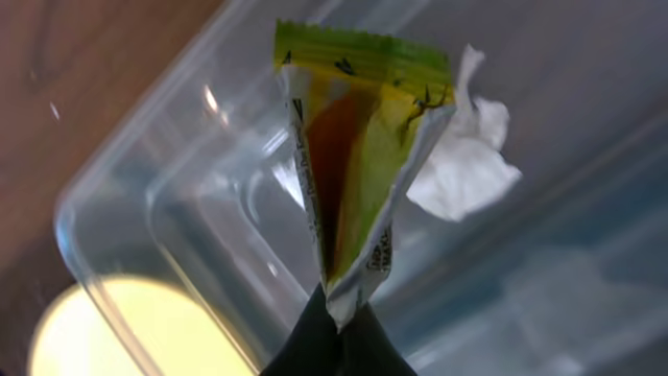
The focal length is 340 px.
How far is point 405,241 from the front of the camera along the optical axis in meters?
0.191

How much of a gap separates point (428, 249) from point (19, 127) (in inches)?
12.22

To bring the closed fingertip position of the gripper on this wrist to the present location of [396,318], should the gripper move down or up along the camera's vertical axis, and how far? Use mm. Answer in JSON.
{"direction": "down", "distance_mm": 41}

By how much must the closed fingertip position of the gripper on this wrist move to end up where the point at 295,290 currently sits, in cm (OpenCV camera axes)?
(-2.1, 2.9, 11.2)

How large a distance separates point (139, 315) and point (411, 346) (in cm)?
18.6

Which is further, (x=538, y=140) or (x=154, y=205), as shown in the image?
(x=154, y=205)

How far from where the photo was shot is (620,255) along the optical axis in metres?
0.168

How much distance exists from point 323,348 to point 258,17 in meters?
0.195

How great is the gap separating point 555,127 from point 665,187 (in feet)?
0.185

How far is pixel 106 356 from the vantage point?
248mm

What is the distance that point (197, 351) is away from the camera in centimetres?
22.9

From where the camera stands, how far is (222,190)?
0.701 feet

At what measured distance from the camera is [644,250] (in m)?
0.166

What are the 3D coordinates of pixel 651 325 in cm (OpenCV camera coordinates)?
(16.1, 6.9, 16.8)

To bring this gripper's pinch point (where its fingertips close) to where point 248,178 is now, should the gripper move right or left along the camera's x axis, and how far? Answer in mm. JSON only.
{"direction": "left", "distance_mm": 51}

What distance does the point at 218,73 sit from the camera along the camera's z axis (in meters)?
0.211

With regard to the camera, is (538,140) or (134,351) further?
(134,351)

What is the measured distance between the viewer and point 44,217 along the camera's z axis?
0.842 ft

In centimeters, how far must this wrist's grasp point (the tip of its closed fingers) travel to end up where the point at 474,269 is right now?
11.9

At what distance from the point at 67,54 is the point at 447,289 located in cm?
29.8

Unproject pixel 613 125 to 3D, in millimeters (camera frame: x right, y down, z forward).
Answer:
(137, -29, 162)

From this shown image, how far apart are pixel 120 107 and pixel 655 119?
307 mm

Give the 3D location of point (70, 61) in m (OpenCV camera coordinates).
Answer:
(-0.185, -0.089, 0.238)

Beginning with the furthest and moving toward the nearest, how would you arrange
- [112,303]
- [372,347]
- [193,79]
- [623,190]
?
1. [112,303]
2. [193,79]
3. [623,190]
4. [372,347]

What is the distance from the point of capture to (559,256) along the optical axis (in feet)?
0.572

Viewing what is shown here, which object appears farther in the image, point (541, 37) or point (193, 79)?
point (193, 79)

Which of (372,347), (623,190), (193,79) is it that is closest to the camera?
(372,347)
